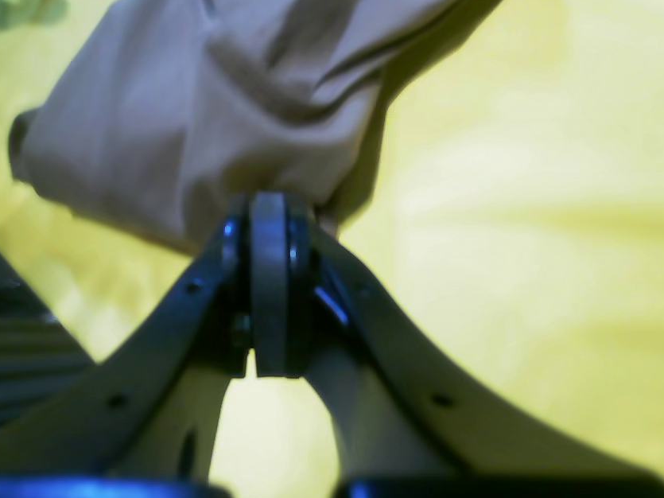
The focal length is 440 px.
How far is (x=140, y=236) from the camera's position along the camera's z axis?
0.24 metres

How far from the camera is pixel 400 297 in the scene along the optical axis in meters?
0.22

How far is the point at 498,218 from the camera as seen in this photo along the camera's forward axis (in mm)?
217

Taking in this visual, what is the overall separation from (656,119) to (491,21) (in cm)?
8.9

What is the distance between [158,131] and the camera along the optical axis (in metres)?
0.21

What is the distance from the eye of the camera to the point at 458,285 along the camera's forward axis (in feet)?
0.70

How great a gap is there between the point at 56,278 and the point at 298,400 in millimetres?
165

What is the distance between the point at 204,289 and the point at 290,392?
0.15m

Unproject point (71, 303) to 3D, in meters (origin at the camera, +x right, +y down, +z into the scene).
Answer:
(-0.155, 0.033, 0.243)

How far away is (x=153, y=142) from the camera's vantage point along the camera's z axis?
0.21 m

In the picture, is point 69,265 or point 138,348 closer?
point 138,348

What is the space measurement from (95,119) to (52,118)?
0.03m

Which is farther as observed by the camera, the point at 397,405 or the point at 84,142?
the point at 84,142

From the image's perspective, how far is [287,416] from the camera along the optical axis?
21.6 centimetres

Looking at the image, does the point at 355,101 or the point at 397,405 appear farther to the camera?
the point at 355,101

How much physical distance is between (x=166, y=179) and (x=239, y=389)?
114mm

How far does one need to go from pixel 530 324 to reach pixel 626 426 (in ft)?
0.17

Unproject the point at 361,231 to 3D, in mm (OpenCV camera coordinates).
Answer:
(14, -9, 225)

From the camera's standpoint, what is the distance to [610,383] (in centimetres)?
19.7

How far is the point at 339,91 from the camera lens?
0.677ft

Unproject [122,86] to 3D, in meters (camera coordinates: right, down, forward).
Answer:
(-0.108, -0.084, 0.212)
